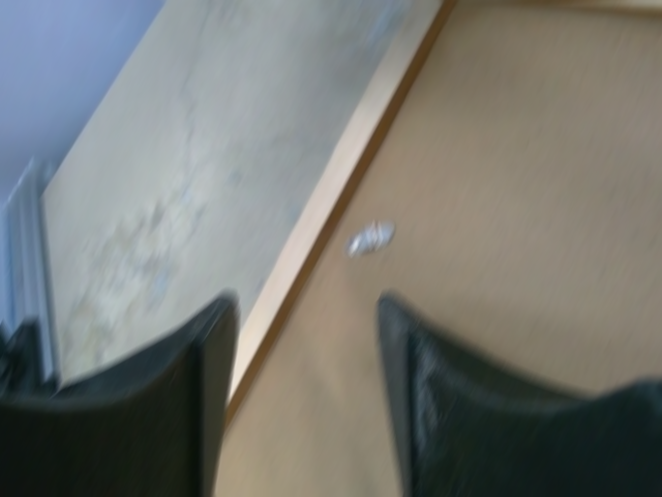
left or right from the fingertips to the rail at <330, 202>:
right
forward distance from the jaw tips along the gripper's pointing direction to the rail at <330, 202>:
0.064 meters
